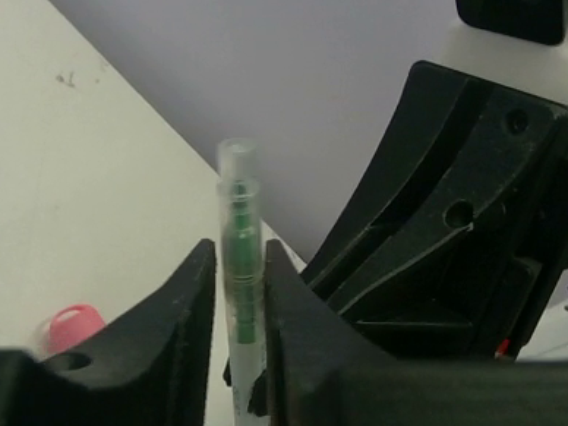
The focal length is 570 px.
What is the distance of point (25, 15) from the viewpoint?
0.72m

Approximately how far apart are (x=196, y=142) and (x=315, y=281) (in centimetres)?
66.9

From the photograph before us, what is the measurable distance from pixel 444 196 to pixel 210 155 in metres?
0.66

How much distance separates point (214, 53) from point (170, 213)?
24.0 cm

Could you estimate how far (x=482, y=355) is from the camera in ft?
0.63

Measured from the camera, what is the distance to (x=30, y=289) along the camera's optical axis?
1.596 feet

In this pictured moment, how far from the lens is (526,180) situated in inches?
7.01

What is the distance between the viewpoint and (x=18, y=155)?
569 millimetres

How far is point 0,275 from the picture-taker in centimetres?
47.6

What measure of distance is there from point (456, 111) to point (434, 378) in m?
0.17

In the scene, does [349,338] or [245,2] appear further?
[245,2]

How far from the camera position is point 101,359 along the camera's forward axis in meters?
0.08

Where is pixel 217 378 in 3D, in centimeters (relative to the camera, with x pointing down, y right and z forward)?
(15.8, -6.4, 55.3)

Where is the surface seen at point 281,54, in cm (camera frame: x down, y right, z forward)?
(-20.4, -0.3, 72.9)

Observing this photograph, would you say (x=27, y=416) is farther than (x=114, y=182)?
No

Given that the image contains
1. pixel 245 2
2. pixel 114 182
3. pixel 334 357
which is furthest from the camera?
pixel 245 2

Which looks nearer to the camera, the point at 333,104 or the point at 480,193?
the point at 480,193

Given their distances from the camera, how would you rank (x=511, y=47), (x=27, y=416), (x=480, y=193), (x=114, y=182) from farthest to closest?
(x=114, y=182), (x=511, y=47), (x=480, y=193), (x=27, y=416)

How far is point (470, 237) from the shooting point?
18.7 centimetres

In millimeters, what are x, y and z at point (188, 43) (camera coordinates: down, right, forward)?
(-233, -132, 770)

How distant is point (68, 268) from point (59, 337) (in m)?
0.09

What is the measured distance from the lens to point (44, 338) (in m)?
0.47

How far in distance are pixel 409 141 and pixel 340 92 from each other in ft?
1.78
